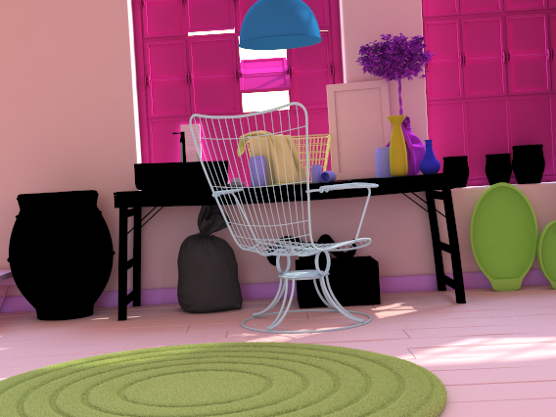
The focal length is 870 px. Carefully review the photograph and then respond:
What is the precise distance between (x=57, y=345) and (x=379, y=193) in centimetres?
216

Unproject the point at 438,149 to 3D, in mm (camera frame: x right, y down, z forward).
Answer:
(1154, -428, 6355)

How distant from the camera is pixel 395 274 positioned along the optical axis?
6.16 m

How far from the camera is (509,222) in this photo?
611 cm

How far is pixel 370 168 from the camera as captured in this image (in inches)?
237

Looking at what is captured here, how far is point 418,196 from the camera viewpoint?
553cm

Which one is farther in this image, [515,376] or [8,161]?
[8,161]

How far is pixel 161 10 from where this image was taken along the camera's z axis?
20.7 ft

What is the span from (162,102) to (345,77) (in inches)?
52.4

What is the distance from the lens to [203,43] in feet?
20.7

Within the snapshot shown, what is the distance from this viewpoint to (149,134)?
6.32 meters

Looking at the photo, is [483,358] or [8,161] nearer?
[483,358]

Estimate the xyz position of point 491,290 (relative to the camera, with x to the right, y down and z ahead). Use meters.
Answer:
(1.45, 0.56, 6.01)

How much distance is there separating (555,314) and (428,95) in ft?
6.68

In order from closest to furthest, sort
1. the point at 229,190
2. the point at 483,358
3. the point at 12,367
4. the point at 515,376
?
the point at 515,376, the point at 483,358, the point at 12,367, the point at 229,190

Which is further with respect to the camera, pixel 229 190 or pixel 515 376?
pixel 229 190

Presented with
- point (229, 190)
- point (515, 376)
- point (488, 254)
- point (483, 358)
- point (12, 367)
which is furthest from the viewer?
point (488, 254)

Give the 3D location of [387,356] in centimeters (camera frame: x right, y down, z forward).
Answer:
(47, 64, 376)

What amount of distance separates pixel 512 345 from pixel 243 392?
152 cm

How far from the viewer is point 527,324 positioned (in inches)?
184

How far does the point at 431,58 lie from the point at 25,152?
2888 mm

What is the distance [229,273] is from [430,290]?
4.83 feet

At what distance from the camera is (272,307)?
17.3 feet
